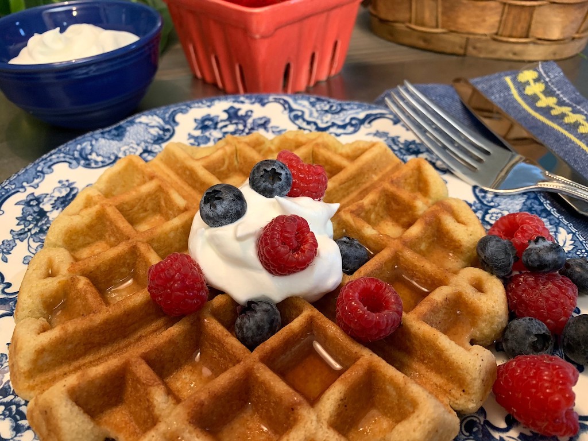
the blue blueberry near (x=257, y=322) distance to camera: 21.4 centimetres
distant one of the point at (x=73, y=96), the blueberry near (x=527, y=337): The point at (x=73, y=96)
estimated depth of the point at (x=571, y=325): 21.8 centimetres
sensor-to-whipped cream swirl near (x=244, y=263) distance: 22.0 centimetres
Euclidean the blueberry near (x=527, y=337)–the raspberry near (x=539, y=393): 2.2 centimetres
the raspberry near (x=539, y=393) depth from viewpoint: 19.8 centimetres
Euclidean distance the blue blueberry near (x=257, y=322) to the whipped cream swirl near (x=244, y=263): 1.8 centimetres
